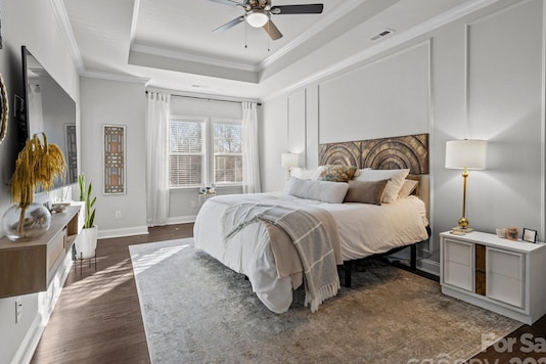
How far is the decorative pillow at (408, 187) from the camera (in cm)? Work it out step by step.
Endpoints: (410, 178), (401, 198)
Physical size ≈ 25.9 cm
Apparent size = √((410 - 401)² + (198 - 178)²) = 22 px
Focal length ≈ 300 px
Distance = focal length × physical size / apparent size = 300 × 25.9 / 22 = 353.2 cm
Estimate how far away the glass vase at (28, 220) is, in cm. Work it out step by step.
Endpoints: (1, 221), (51, 221)
Physical size ≈ 25.6 cm
Apparent size = 51 - 1 = 50 px
Distance = focal length × physical size / apparent size = 300 × 25.6 / 50 = 153.6 cm
